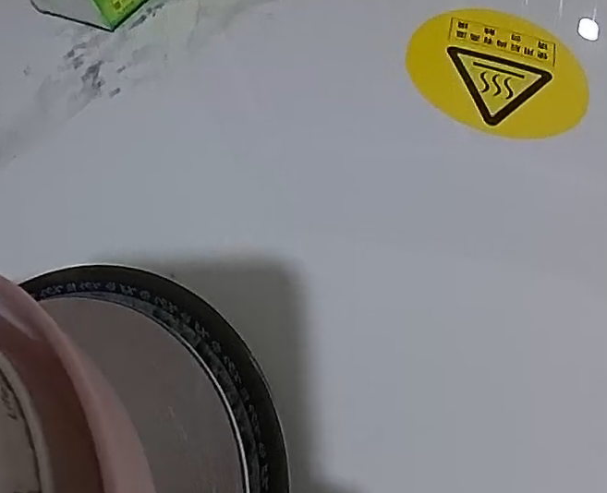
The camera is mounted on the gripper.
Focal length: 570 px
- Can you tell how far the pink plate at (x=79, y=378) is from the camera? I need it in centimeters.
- Somewhere near 10.9 centimeters.
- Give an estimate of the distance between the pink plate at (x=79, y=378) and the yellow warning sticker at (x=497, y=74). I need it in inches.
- It's about 10.1 inches.
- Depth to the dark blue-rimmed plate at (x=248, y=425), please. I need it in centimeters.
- The camera is 17.5 centimeters from the dark blue-rimmed plate at (x=248, y=425).
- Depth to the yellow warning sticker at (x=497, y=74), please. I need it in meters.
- Its depth is about 0.278 meters.
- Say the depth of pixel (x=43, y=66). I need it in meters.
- The depth is 0.358 meters.
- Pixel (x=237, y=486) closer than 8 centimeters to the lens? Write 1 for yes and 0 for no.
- 0
